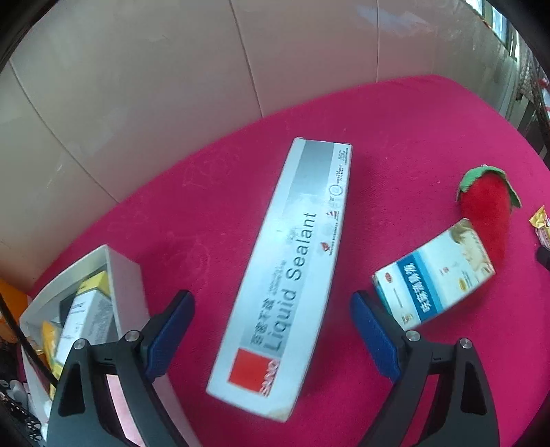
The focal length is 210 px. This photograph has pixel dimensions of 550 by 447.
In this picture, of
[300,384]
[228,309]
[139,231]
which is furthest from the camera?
[139,231]

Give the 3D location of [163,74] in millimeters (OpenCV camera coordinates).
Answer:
(-97, -141, 129)

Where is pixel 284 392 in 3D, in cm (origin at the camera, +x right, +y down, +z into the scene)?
(0.5, 7.3, 7.7)

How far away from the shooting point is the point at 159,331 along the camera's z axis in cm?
7.2

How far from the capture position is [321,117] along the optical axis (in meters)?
0.20

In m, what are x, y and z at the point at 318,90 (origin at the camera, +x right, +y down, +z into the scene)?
(0.058, -0.181, 0.219)

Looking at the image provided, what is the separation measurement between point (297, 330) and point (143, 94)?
0.22m

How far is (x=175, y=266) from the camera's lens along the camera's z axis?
0.486 feet

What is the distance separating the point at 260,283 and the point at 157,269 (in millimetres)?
98

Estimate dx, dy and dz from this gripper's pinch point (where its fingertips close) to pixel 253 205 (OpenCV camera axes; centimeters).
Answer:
(-1.4, -5.7, 3.0)

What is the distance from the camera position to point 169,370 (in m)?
0.11

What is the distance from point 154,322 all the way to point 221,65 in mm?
211

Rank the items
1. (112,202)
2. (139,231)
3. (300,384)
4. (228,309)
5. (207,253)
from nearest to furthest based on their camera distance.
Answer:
(300,384)
(228,309)
(207,253)
(139,231)
(112,202)

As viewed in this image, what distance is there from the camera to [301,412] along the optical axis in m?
0.09

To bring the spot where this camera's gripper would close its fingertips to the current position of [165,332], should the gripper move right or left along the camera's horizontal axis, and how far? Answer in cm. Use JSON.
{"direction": "left", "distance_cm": 4.5}

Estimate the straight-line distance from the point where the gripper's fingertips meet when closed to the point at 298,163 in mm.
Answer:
82

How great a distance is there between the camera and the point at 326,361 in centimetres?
10.4

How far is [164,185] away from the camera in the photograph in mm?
192

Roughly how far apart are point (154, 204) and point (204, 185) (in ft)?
0.18

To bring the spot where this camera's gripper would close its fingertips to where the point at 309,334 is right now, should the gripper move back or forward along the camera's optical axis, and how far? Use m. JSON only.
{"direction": "back", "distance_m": 0.042}

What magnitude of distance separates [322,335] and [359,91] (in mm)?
285

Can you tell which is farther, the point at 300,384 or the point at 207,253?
the point at 207,253

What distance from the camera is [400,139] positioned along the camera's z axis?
6.69 inches

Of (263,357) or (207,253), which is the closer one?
(263,357)

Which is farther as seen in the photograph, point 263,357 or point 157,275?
point 157,275

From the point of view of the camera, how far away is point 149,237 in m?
0.17

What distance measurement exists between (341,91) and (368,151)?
0.415 ft
